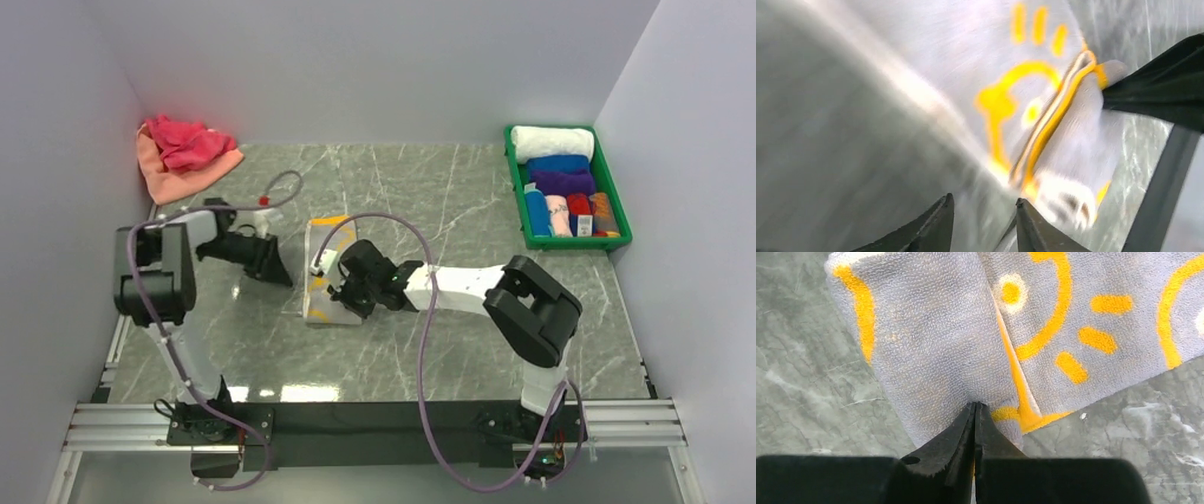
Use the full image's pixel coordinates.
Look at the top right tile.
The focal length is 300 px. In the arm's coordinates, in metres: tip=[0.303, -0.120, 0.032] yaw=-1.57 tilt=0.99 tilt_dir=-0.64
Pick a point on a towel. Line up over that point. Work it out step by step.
Towel: pixel (982, 55)
Spot straight below the gripper: (956, 195)
Gap right in the picture ≈ 0.013 m
Gap up in the picture ≈ 0.077 m
Picture right, in the arm's axes = (cos(yaw), sin(yaw)) = (cos(-1.57), sin(-1.57)) = (0.001, -1.000)
Picture up, in the arm's axes = (-sin(yaw), cos(yaw)) = (1.000, 0.001)
Move = gap right * picture right + gap up * picture up = 0.013 * (0.001, -1.000) + 0.077 * (1.000, 0.001) = (0.077, -0.013) m
New position = tip + move = (0.303, -0.120) + (0.077, -0.013) = (0.380, -0.133) m
Distance to move = sqrt(0.077^2 + (-0.013)^2) = 0.078 m
Lined up before moving (within 0.02 m)? 0.078 >= 0.02, so no
